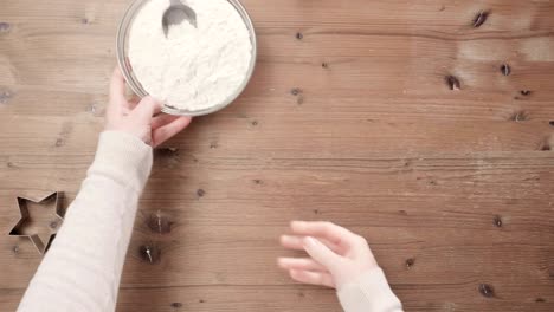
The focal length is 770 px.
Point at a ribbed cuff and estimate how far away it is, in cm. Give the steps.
Pixel: (123, 158)
Edges: (98, 143), (149, 174)
Size in the image = sqrt((149 - 98)^2 + (174 - 143)^2) = 60 px
Real size: about 8.2 cm
Distance = focal length * real size / size in the image = 770 * 8.2 / 60 = 105.2 cm
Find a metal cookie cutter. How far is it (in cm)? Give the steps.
Pixel: (29, 220)
Edges: (29, 238), (55, 192)
Size in the image = sqrt((55 - 29)^2 + (238 - 192)^2) = 53 px
Real size: about 8.0 cm
Distance = focal length * real size / size in the image = 770 * 8.0 / 53 = 116.2 cm
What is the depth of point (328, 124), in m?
1.20
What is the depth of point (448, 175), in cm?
120.3
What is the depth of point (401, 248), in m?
1.20
